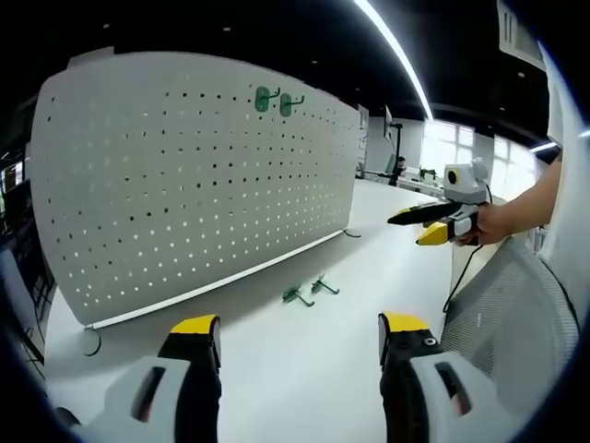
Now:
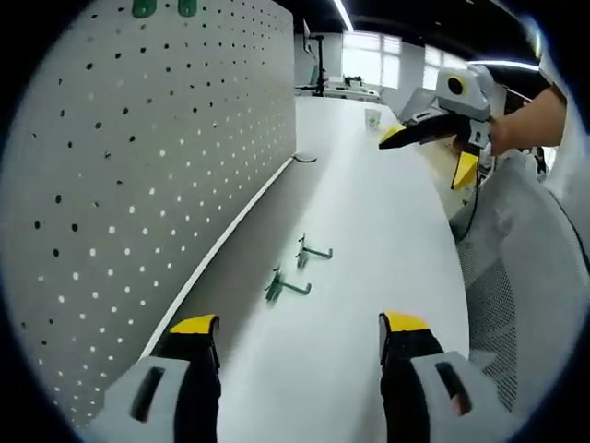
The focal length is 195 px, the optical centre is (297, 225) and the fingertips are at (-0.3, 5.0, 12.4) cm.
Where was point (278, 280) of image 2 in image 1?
[295, 292]
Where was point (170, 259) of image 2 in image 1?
[209, 262]
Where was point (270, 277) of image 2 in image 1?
[291, 290]
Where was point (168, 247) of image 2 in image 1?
[212, 254]
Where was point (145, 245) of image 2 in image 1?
[199, 243]
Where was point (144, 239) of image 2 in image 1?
[200, 240]
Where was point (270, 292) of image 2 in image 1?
[287, 296]
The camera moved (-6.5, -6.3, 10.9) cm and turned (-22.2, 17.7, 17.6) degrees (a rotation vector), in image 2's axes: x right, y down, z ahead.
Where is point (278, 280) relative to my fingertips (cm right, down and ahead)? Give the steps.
Match in image 1: (295, 292)
Lens distortion: small
With the camera's turn undone = (295, 292) rotated by (22.2, -17.7, -17.6) degrees = (244, 222)
Disparity in y = 222 - 280 = -58 px
Pixels from centre = 222 - 225 = -3 px
Depth = (focal length × move down - pixels from centre × move ahead) / disparity = (195 × (-6.3) - (-3) × 10.9) / (-58) = (-1228.5 - (-32.7)) / (-58) = -1195.8 / (-58) = 20.6 cm
Right of the camera ≈ -2.2 cm
Down from the camera ≈ 6.0 cm
From the fingertips = (right, down, depth) - fingertips = (-2.2, 6.0, 20.6) - (-0.3, 5.0, 12.4) = (-1.9, 1.0, 8.2) cm
Between the fingers? no
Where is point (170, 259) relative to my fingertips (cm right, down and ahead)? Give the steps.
Match in image 1: (209, 262)
Lens distortion: too large to triangulate
Depth by eye ≈ 17.3 cm
Right of the camera ≈ -13.6 cm
Down from the camera ≈ 3.6 cm
From the fingertips = (right, down, depth) - fingertips = (-13.6, 3.6, 17.3) - (-0.3, 5.0, 12.4) = (-13.3, -1.4, 4.9) cm
Between the fingers? no
